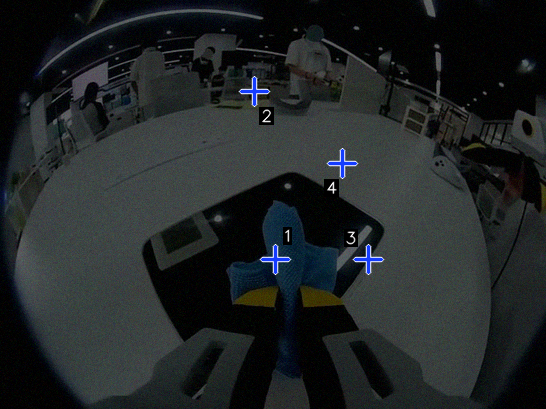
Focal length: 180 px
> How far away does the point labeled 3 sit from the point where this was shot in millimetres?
161
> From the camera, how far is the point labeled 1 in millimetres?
118
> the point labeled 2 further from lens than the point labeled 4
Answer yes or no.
Yes
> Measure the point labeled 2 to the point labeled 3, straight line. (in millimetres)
4690
